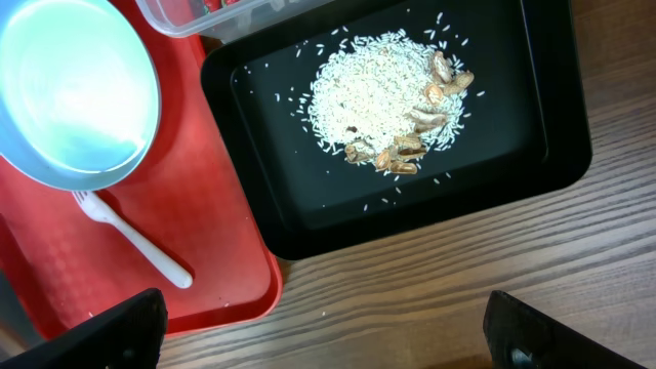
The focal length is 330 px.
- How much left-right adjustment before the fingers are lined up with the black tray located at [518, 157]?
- 16.7 centimetres to the right.
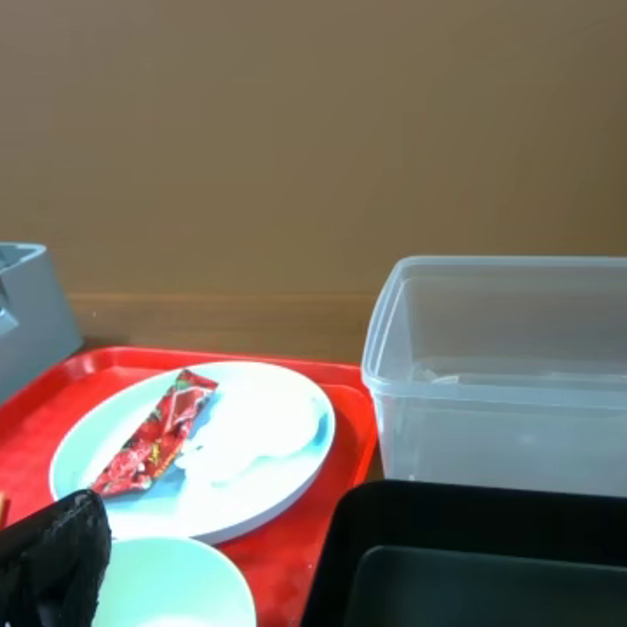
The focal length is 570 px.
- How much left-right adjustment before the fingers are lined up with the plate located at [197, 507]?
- 11.2 centimetres to the left.
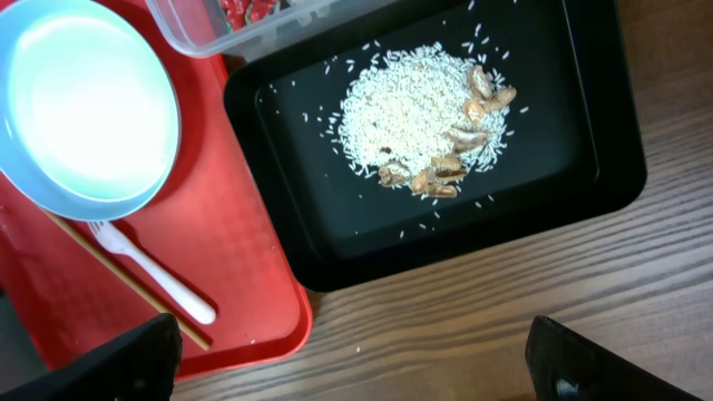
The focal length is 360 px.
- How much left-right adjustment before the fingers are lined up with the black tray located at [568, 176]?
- 17.2 centimetres to the right.
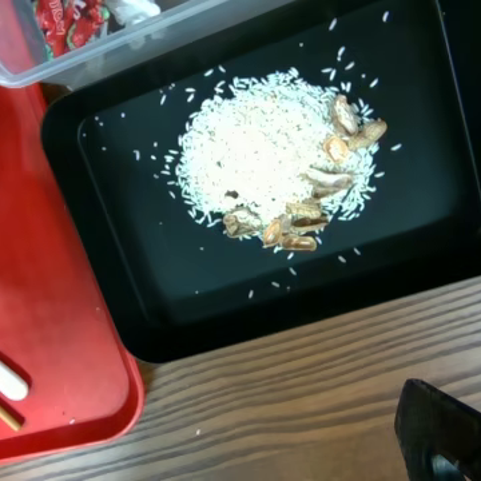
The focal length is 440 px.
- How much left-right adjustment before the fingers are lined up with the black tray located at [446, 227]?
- 17.3 centimetres to the right.
